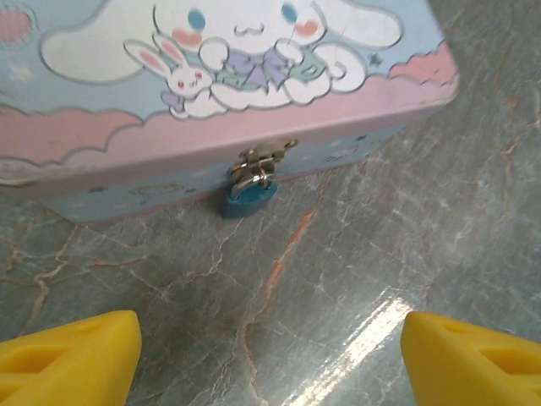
> how much further does the gripper need to advance to be level with the teal padlock near column 247, row 196
Roughly 0.070 m.
> How far is the cartoon-printed tin near column 133, row 101 displaced sideways from the gripper fingers?
Left by 0.041 m.
> Which way should you move, and how far in each direction, so you point directly at the teal padlock near column 247, row 196?
Left by 0.011 m and up by 0.008 m.
> in my own camera frame should I move up or down so I'm pointing straight at the cartoon-printed tin near column 133, row 101
Up.
> Tell me how far into the scene the cartoon-printed tin near column 133, row 101 sits, measured from the camera.
Roughly 0.099 m.
